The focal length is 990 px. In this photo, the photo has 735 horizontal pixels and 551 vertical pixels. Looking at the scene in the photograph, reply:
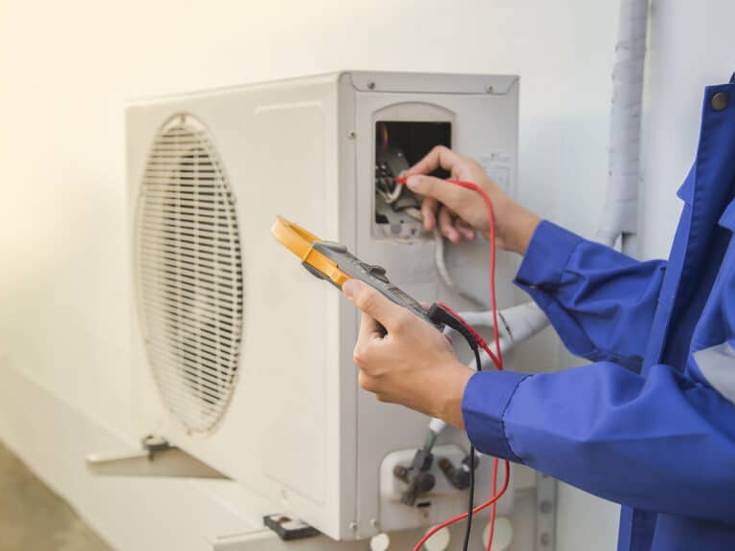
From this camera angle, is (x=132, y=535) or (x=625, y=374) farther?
(x=132, y=535)

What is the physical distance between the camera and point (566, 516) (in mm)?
1476

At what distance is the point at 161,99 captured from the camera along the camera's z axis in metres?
1.64

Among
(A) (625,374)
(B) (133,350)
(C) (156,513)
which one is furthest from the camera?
(C) (156,513)

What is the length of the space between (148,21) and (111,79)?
0.26 meters

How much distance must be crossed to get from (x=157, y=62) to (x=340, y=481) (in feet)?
5.13

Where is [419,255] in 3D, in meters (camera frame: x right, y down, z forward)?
(0.07, -0.02, 1.25)

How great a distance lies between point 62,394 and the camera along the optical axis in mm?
3219

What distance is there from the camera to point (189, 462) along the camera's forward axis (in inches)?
68.1

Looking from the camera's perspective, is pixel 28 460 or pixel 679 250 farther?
pixel 28 460

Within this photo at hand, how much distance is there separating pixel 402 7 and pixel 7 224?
7.90ft

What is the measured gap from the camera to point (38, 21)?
319 centimetres

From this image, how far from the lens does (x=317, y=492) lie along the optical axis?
1.29 meters

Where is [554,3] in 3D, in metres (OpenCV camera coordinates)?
(0.27, -0.40, 1.45)

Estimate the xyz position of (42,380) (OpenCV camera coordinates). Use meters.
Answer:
(-1.13, 0.36, 3.41)

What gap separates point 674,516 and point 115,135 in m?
2.11

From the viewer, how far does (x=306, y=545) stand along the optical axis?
52.3 inches

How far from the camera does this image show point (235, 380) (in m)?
1.47

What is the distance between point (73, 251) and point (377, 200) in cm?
199

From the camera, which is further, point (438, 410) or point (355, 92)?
point (355, 92)

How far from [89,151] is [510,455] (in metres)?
2.23

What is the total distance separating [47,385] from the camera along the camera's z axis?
11.0ft

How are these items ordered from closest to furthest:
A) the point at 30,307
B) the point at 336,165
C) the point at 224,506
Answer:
1. the point at 336,165
2. the point at 224,506
3. the point at 30,307
